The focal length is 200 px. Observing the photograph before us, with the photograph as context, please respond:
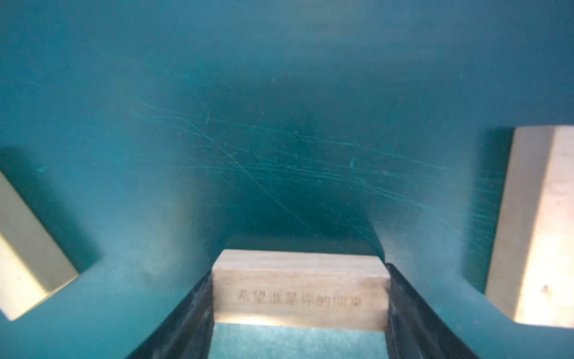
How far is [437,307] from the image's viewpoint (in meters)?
0.10

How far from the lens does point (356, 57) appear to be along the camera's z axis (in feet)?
0.28

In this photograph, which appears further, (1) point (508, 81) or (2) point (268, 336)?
(2) point (268, 336)

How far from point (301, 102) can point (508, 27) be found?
8.7cm

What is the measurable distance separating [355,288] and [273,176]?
56 millimetres

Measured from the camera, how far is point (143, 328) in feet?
0.35

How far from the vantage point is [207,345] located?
83 mm

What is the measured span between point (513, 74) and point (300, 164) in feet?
0.31

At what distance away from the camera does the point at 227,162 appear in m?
0.09

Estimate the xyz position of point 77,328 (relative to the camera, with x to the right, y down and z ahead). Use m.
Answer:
(-0.114, 0.083, 0.109)

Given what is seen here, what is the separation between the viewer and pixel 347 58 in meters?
0.09

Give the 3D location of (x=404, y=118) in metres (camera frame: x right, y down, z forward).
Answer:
(0.050, -0.019, 0.087)

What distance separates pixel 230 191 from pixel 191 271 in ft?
0.15

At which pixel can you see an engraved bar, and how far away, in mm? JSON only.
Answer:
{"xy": [300, 289], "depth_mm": 83}

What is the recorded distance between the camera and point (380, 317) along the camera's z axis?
8.2 centimetres

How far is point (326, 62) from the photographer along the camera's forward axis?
86mm
